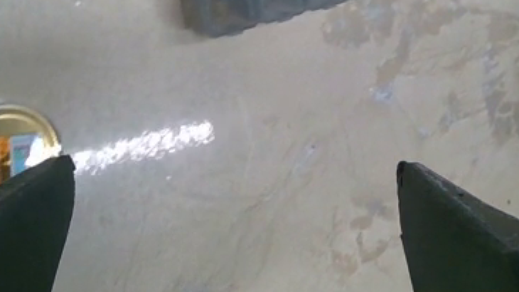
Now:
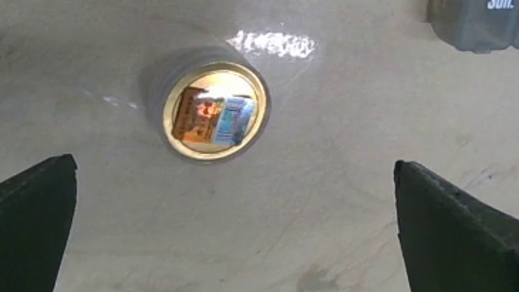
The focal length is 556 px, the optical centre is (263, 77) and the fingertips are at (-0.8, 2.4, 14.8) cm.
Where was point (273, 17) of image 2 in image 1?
[40, 61]
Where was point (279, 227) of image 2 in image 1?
[126, 252]
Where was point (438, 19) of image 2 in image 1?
[192, 19]
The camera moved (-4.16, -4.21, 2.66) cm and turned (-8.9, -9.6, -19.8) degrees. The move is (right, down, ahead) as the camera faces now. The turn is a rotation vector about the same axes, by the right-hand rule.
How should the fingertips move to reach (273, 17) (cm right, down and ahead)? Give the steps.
Match in image 1: (40, 61)
Lens distortion: small
With the camera's turn undone = (40, 61) rotated by (8.9, 9.6, 19.8) degrees = (169, -80)
Parallax in x = 169 − 273 = -104 px
Pixels from centre = 169 − 263 = -94 px
Depth = (focal length × move right − pixels from centre × move ahead) / parallax = (556 × (-4.16) − (-94) × 2.66) / (-104) = (-2312.96 − (-250.04)) / (-104) = -2062.92 / (-104) = 19.8 cm
Right of the camera = (x − centre x) × depth / focal length = (273 − 263) × 19.8 / 556 = 0.4 cm
Down from the camera = (y − centre y) × depth / focal length = (17 − 77) × 19.8 / 556 = -2.1 cm
From the fingertips = (right, down, depth) − fingertips = (0.4, -2.1, 19.8) − (-0.8, 2.4, 14.8) = (1.2, -4.5, 5.0) cm
Between the fingers? no
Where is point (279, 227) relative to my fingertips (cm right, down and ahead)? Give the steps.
Match in image 1: (126, 252)
Lens distortion: small
With the camera's turn undone = (126, 252) rotated by (8.9, 9.6, 19.8) degrees = (189, 121)
Parallax in y = 121 − 227 = -106 px
Pixels from centre = 121 − 77 = 44 px
Depth = (focal length × move down − pixels from centre × move ahead) / parallax = (556 × (-4.21) − 44 × 2.66) / (-106) = (-2340.76 − 117.04) / (-106) = -2457.8 / (-106) = 23.2 cm
Right of the camera = (x − centre x) × depth / focal length = (279 − 263) × 23.2 / 556 = 0.7 cm
Down from the camera = (y − centre y) × depth / focal length = (227 − 77) × 23.2 / 556 = 6.3 cm
From the fingertips = (right, down, depth) − fingertips = (0.7, 6.3, 23.2) − (-0.8, 2.4, 14.8) = (1.5, 3.9, 8.4) cm
Between the fingers? no
